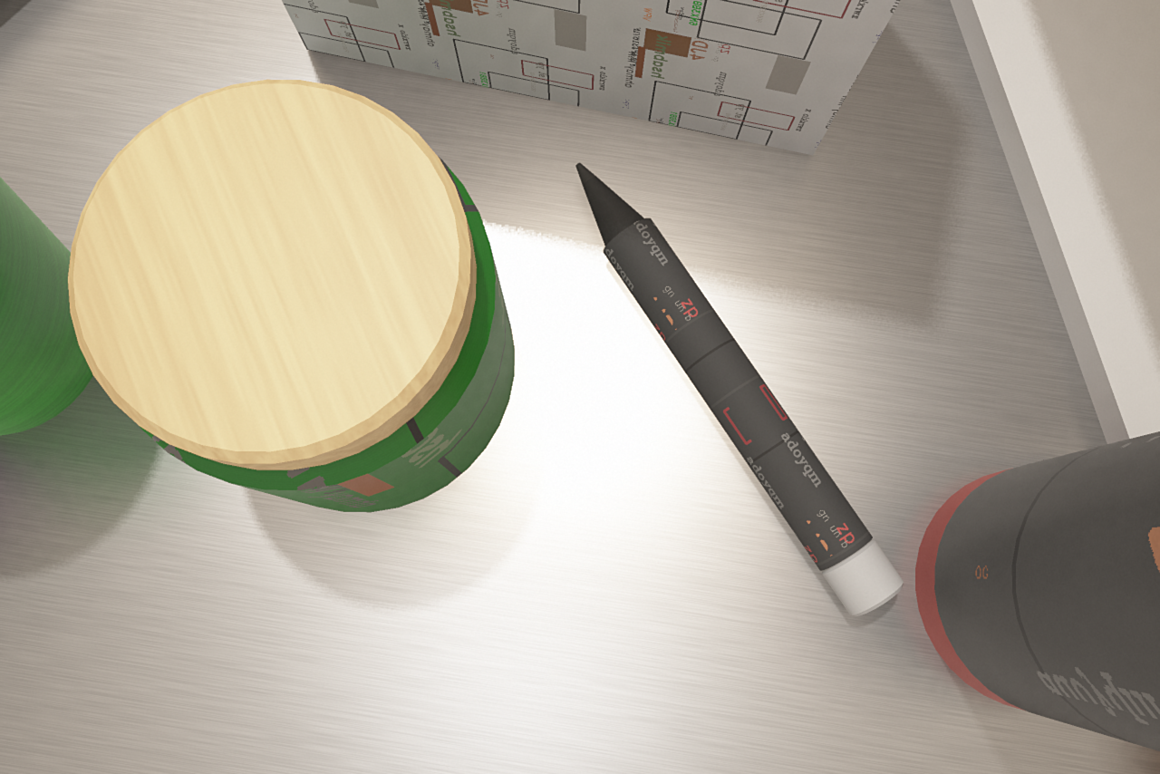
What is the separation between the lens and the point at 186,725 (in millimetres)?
261

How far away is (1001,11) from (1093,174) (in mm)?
56

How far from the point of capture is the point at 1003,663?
0.22 m

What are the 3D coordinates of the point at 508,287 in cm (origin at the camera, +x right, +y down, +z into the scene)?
(-2.1, -2.9, 28.5)

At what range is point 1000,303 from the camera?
28.4cm

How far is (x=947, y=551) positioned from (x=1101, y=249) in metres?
0.10

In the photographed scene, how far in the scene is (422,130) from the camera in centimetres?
29.4

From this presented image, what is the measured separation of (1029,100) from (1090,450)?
12.1cm

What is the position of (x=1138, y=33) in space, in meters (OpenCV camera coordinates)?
(0.165, -0.104, 0.289)

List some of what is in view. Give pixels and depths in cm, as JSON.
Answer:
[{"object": "jar", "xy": [294, 297], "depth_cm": 18.5}]

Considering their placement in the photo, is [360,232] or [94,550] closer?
[360,232]

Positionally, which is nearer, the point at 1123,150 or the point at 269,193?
the point at 269,193

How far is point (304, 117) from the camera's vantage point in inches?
7.56

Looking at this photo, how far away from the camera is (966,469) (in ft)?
0.90

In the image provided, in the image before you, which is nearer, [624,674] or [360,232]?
[360,232]

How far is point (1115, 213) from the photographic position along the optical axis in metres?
0.28

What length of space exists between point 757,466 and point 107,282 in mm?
163

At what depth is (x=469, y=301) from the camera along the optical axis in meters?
0.19
